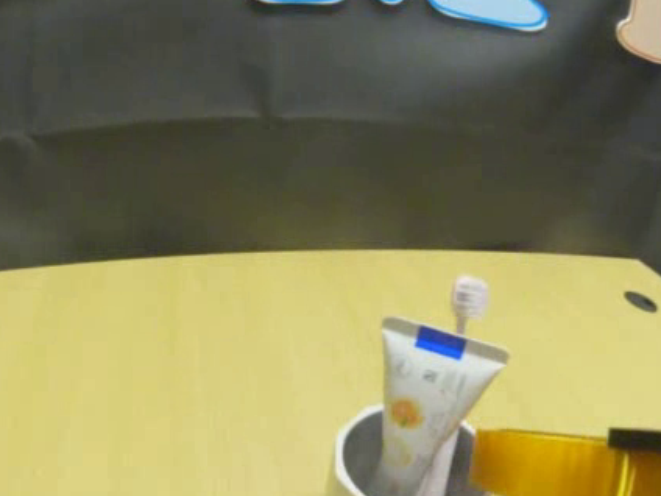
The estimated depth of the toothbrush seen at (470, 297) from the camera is 0.242 meters.
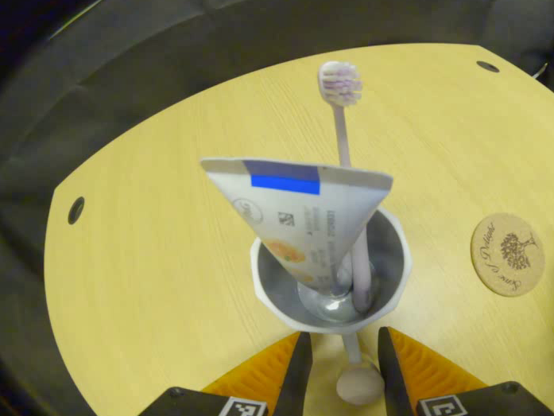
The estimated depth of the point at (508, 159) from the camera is 0.207 meters.
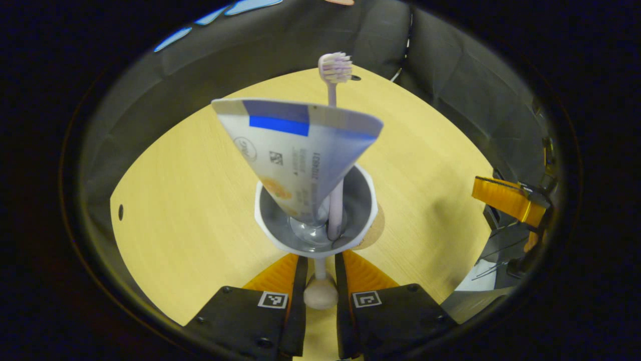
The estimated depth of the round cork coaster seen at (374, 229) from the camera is 0.199 meters.
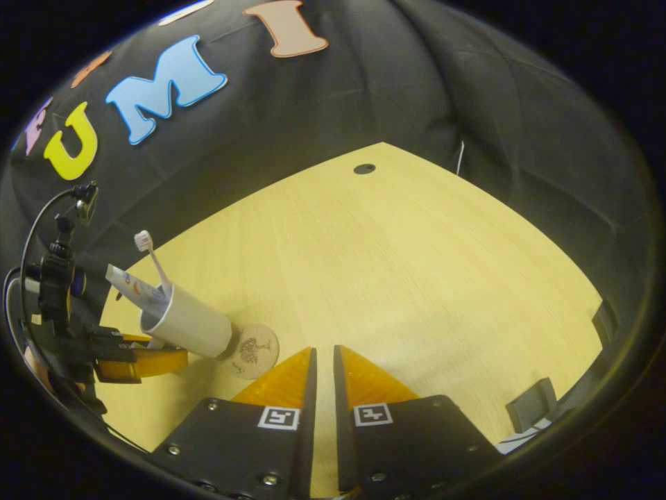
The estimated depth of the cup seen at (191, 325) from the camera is 0.198 meters.
